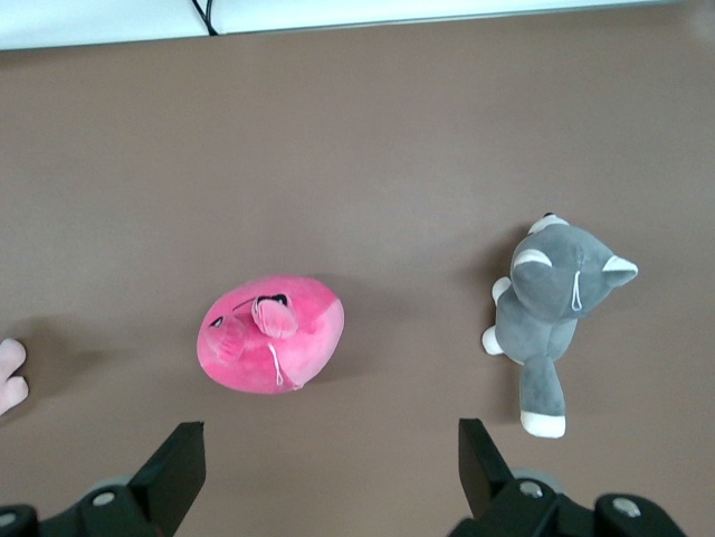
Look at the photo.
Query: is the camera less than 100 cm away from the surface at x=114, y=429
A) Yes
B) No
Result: A
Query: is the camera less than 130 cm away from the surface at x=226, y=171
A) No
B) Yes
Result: B
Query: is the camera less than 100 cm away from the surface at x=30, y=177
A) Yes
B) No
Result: A
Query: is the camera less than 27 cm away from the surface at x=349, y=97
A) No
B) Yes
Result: A
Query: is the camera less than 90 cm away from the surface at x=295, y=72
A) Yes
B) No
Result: A
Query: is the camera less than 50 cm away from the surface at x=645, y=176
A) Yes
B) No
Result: B
